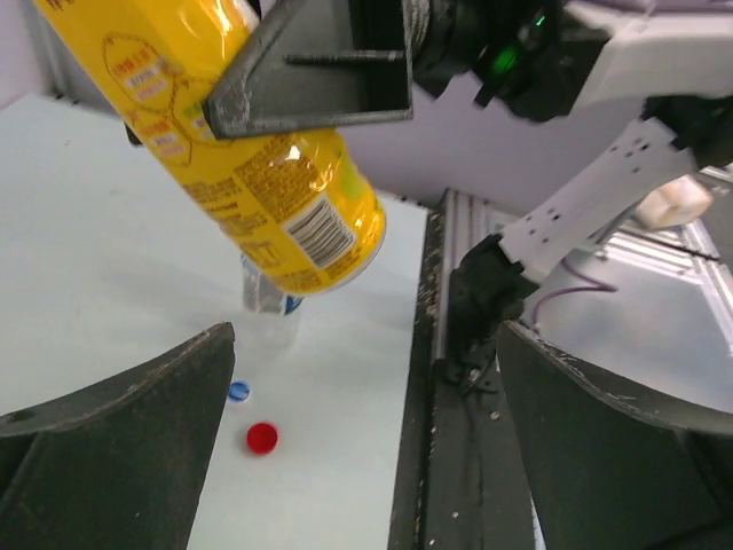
Of the pair the surface at (x=378, y=160) and the surface at (x=451, y=36), the one farther out is the surface at (x=378, y=160).
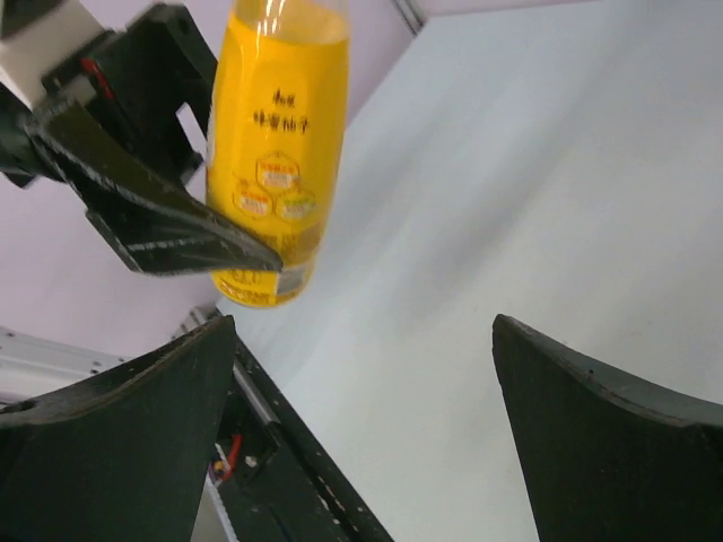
Of the pair the surface at (x=688, y=264) and the surface at (x=182, y=497), the one farther out is the surface at (x=688, y=264).
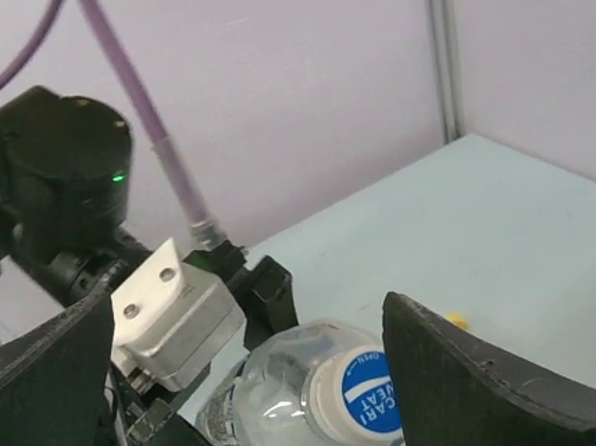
Of the pair the surface at (x=391, y=329) and the surface at (x=36, y=434), the one farther out is the surface at (x=391, y=329).
